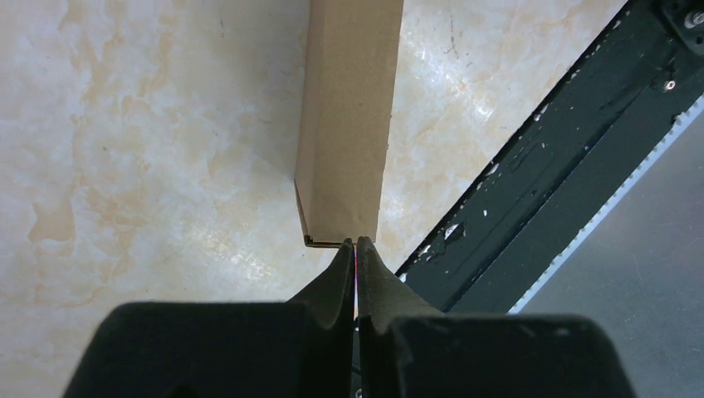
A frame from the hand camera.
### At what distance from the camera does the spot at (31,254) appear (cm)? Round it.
Roughly 26cm.

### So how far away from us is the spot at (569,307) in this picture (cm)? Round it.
Roughly 37cm.

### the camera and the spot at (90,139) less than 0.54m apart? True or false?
True.

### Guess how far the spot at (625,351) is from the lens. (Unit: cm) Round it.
Roughly 40cm.

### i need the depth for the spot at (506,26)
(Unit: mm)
Roughly 284mm.

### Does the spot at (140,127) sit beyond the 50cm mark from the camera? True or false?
False.

